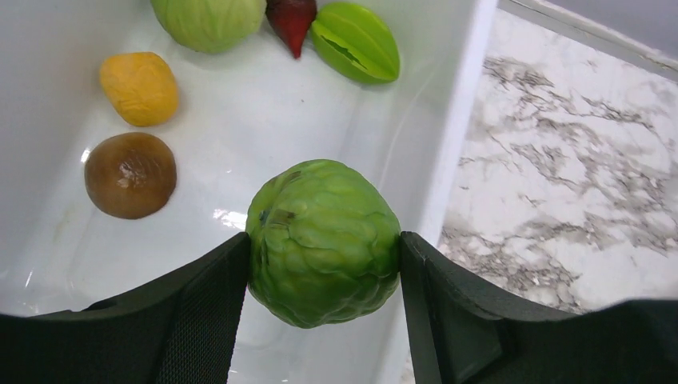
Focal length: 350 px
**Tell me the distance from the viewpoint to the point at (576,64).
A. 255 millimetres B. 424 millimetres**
B.

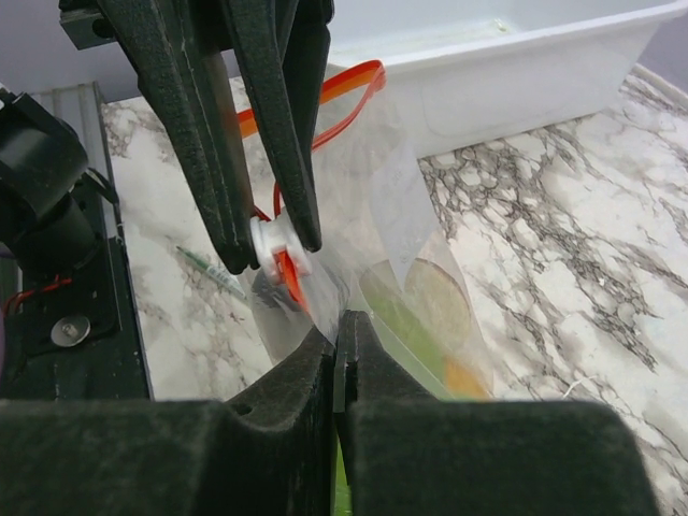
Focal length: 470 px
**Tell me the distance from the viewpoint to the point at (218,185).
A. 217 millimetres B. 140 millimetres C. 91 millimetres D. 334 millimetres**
C.

